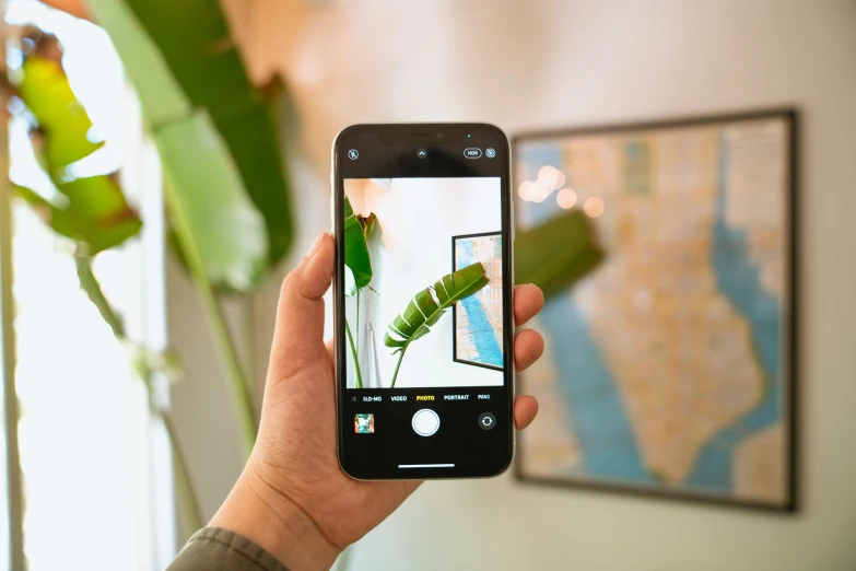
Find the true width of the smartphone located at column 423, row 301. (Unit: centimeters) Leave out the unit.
7.4
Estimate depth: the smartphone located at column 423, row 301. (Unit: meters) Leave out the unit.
0.370
